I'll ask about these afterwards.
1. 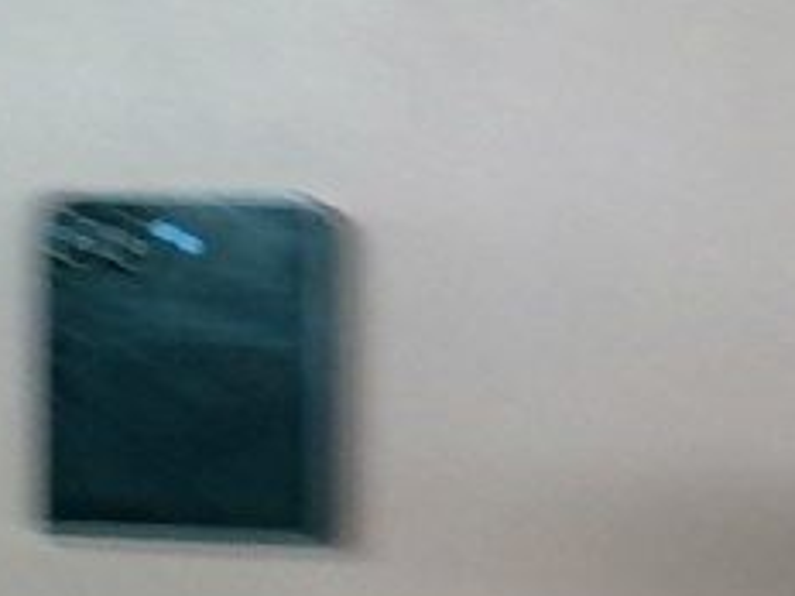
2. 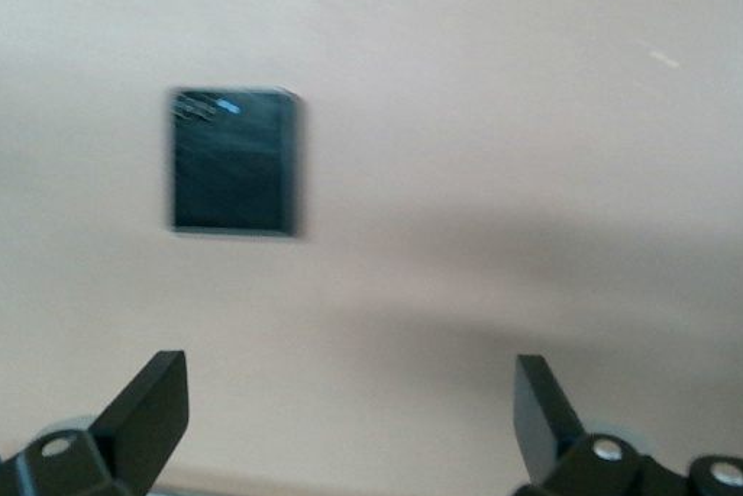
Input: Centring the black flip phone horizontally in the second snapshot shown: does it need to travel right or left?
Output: right
